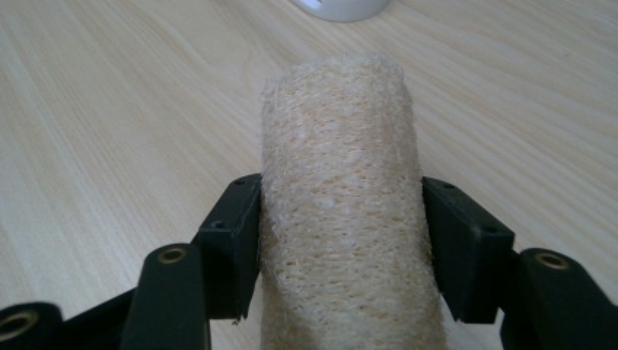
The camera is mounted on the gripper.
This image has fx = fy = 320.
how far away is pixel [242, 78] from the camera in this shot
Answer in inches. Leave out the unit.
7.1
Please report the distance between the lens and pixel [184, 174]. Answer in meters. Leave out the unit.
0.153
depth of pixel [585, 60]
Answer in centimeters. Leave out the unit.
18.4
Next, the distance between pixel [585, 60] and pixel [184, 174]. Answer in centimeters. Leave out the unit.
23.3
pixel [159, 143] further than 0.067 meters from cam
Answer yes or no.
Yes
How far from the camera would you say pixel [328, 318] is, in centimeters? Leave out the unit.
6.1
